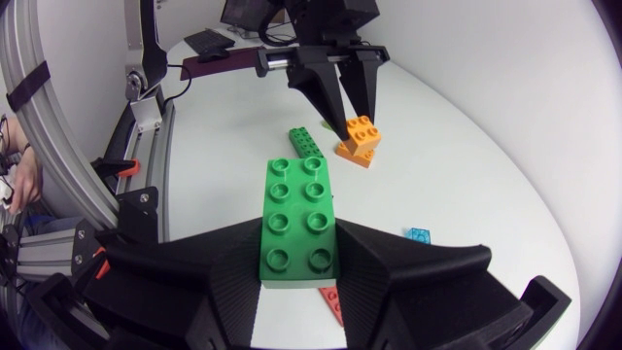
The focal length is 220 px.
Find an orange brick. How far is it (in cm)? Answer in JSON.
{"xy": [360, 137], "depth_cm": 20.3}
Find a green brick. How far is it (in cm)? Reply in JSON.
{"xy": [299, 221], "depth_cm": 9.8}
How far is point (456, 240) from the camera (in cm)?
28.1
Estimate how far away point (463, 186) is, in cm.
36.8
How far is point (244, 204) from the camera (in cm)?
30.6
